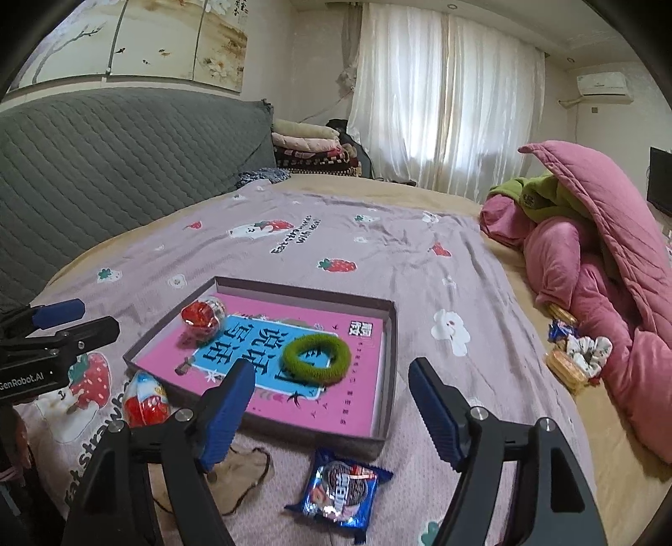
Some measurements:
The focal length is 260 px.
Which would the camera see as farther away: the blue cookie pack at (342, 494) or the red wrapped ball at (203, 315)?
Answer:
the red wrapped ball
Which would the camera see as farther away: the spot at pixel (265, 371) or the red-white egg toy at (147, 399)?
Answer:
the spot at pixel (265, 371)
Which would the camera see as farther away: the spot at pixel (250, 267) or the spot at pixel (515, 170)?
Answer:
the spot at pixel (515, 170)
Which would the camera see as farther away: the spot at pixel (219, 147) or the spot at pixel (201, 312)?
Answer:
the spot at pixel (219, 147)
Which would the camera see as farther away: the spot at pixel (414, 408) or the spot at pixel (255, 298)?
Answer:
the spot at pixel (255, 298)
